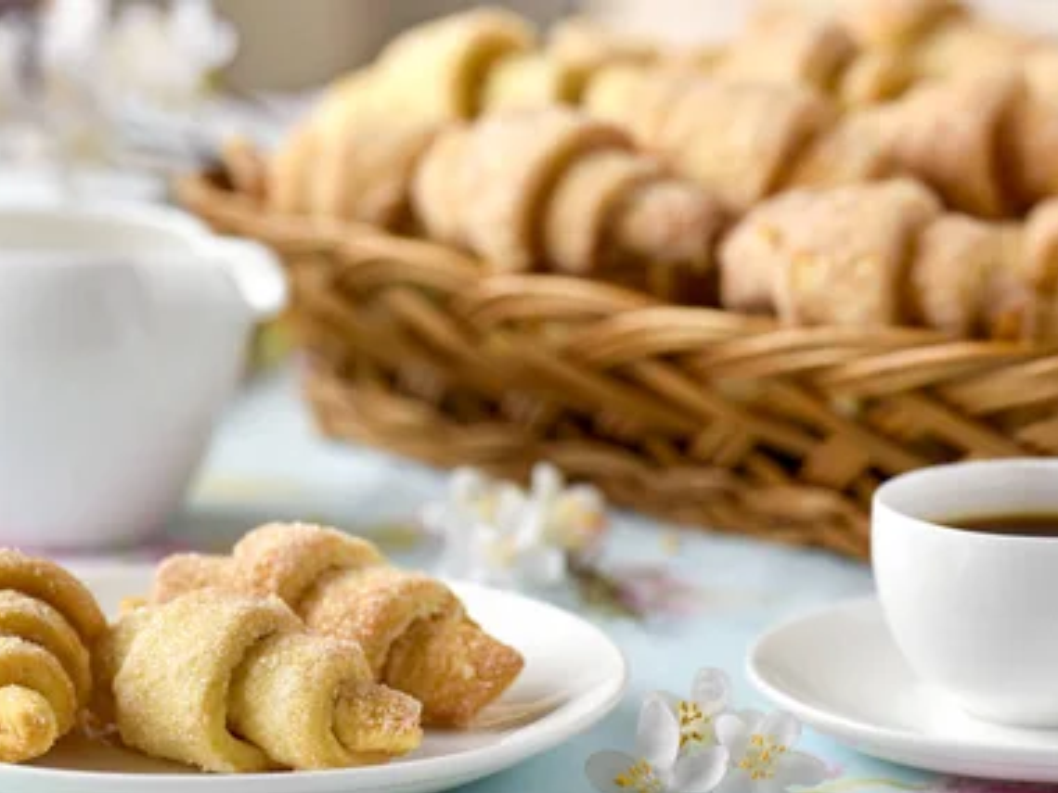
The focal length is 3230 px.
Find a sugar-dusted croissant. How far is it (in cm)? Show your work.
Position in the image: (363, 613)
Endpoints: (171, 557), (510, 680)
Size in pixels = √((510 − 171)² + (680 − 557)²) = 361 px
True size ≈ 7.8 cm
Depth = focal length × true size ÷ size in pixels = 3230 × 7.8 ÷ 361 = 69.8 cm
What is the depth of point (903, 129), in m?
0.890
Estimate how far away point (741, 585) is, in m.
0.840
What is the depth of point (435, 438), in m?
0.919
